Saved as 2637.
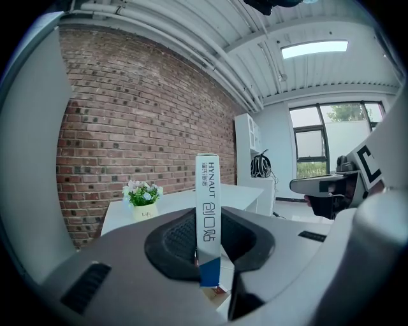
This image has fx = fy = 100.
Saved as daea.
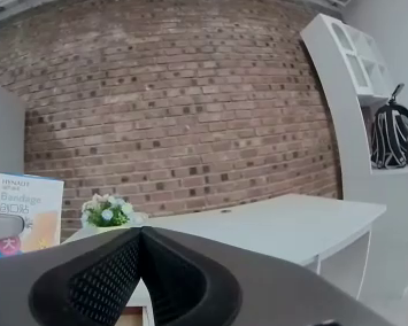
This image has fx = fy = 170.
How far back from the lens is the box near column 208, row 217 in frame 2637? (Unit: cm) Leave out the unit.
8.0
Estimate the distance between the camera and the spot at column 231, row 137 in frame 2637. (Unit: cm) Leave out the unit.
168.1
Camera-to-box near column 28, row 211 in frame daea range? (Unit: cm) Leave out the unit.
13.7
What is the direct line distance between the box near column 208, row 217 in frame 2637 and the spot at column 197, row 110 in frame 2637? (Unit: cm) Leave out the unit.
122.6
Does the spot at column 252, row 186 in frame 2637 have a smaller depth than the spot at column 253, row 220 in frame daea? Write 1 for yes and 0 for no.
0
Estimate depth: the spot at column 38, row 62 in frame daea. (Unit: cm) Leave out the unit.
67.3
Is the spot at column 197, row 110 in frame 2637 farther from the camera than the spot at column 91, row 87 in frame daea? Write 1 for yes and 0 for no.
1
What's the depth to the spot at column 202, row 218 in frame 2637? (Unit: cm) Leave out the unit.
8.0
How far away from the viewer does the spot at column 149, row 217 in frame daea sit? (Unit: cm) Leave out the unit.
89.4
